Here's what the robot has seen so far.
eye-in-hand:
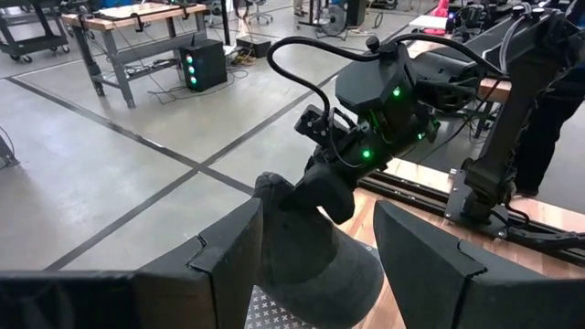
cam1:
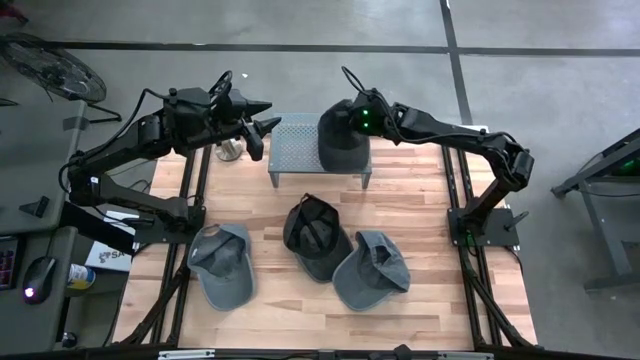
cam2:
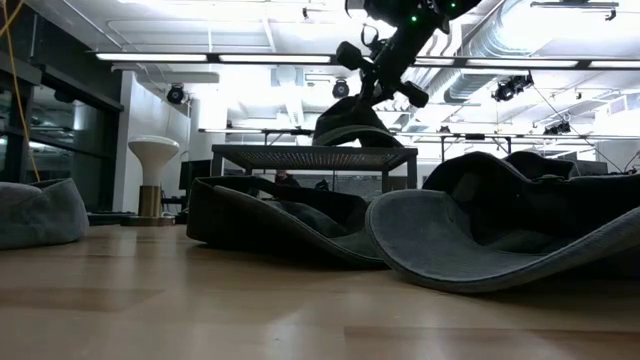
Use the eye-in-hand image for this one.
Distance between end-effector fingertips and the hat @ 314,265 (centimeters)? Roughly 29.9cm.
